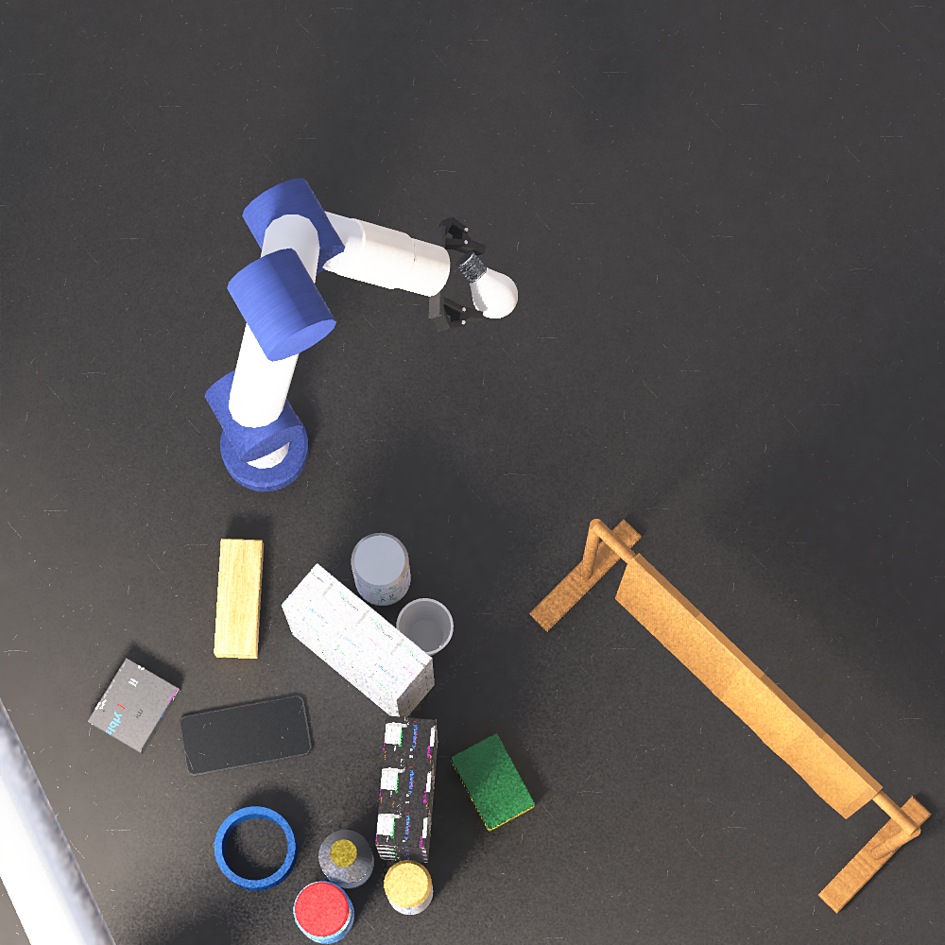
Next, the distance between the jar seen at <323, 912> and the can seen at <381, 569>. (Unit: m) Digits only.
0.39
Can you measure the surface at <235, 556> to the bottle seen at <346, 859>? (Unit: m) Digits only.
0.40
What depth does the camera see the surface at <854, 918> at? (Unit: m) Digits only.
3.38
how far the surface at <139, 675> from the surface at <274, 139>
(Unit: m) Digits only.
0.68
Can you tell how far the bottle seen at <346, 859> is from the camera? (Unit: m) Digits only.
3.26
